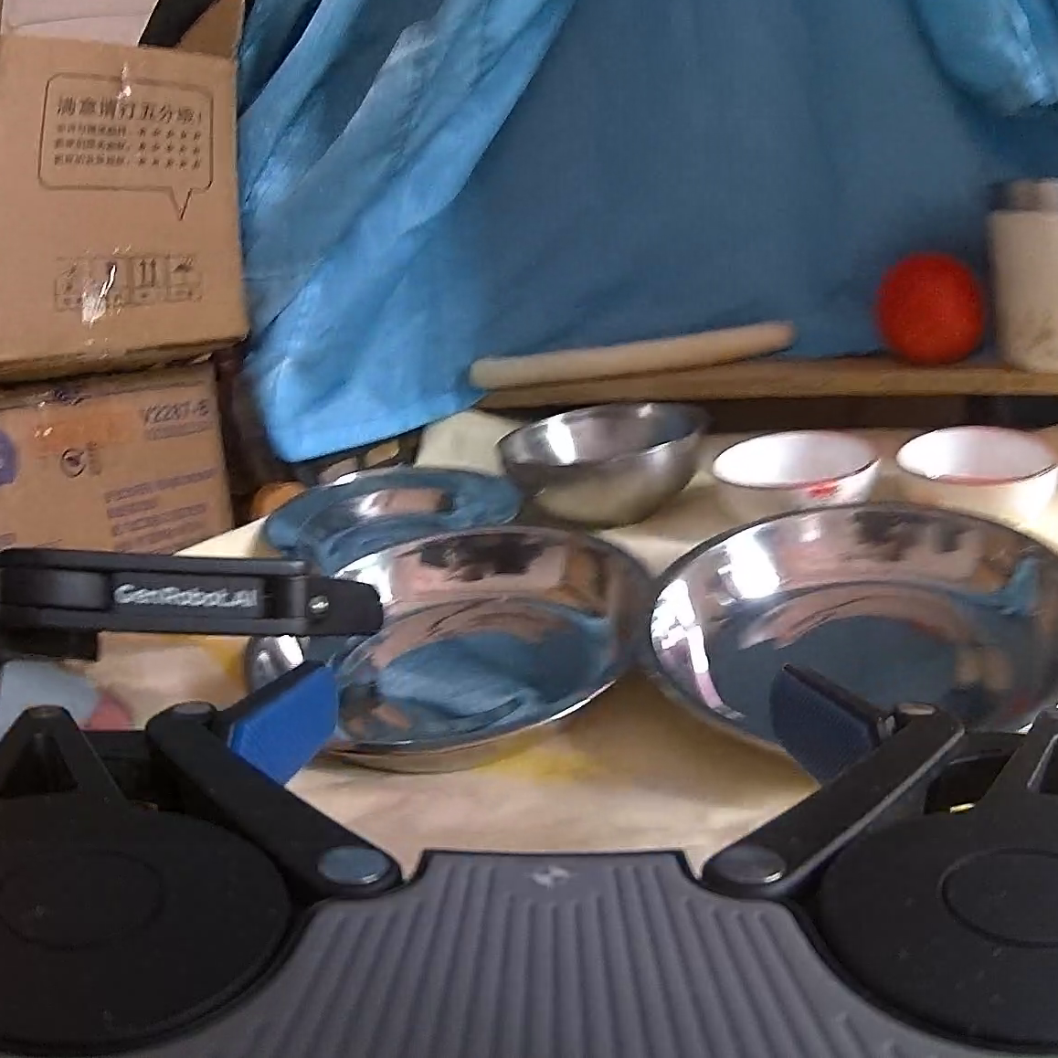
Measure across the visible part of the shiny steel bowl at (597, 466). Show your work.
Actual size ≈ 10.7 cm
Opposite edges: (507, 473), (697, 458)
Size in the image = √((697 − 507)² + (473 − 458)²) = 191 px
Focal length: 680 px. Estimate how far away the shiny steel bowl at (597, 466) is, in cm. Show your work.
Depth = focal length × actual size / size in the image = 680 × 10.7 / 191 = 38.1 cm
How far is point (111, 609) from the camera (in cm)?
14.1
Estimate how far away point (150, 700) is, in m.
0.25
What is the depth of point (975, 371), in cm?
33.3
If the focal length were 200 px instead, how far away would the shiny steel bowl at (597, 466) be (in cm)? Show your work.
Depth = focal length × actual size / size in the image = 200 × 10.7 / 191 = 11.2 cm
